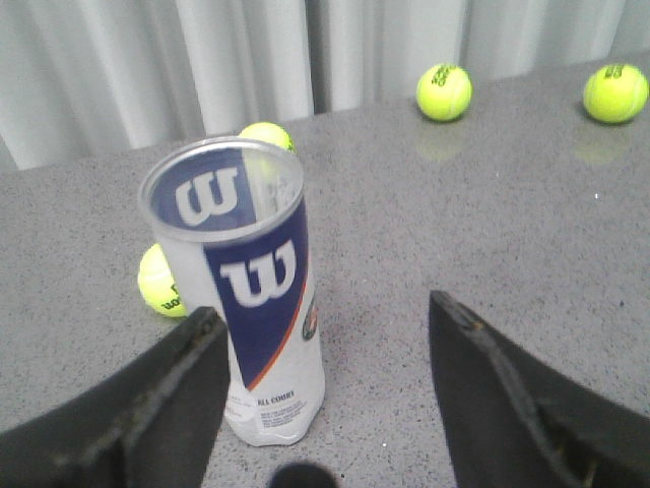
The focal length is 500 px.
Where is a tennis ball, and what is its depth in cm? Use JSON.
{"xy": [614, 96], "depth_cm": 58.4}
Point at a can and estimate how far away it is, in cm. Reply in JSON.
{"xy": [221, 202], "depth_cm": 27.0}
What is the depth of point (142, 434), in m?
0.07
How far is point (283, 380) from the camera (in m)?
0.29
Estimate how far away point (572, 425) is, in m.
0.07
